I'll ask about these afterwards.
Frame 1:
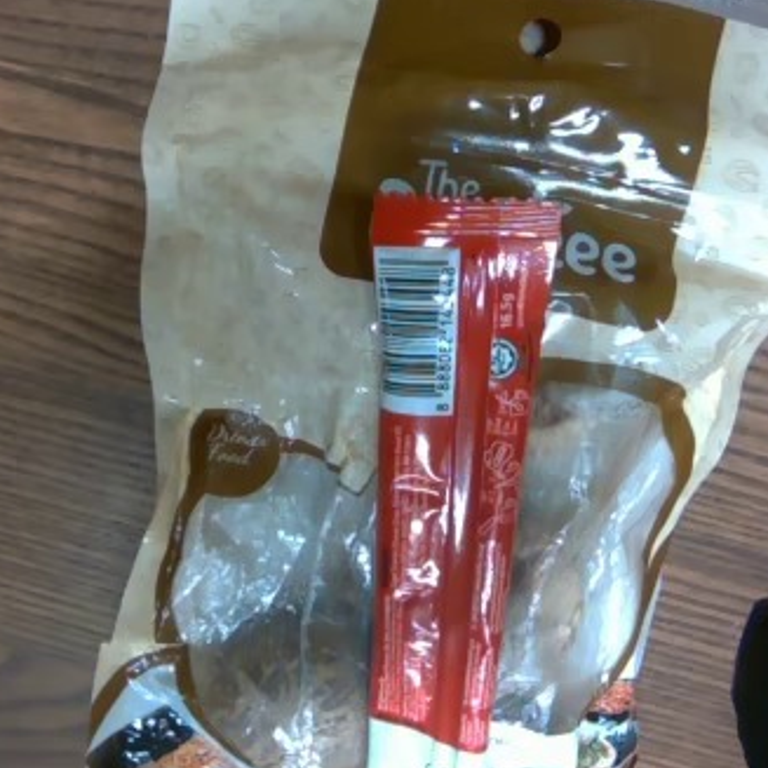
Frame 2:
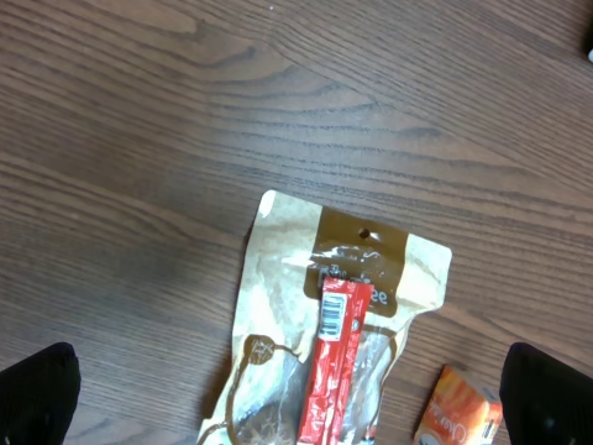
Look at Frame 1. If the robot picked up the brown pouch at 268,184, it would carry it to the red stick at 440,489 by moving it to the right in the frame.
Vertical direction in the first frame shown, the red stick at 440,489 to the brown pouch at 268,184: up.
